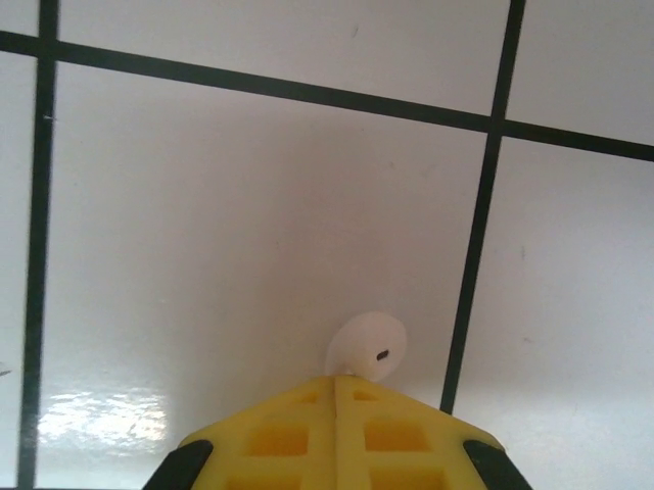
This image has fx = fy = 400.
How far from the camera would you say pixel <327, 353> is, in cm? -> 9.9 centimetres
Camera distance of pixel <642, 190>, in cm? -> 10.4 centimetres
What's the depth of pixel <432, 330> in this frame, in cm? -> 10.1 centimetres
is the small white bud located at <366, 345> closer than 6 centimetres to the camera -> No
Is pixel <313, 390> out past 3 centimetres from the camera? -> Yes
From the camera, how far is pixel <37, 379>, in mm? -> 90 millimetres
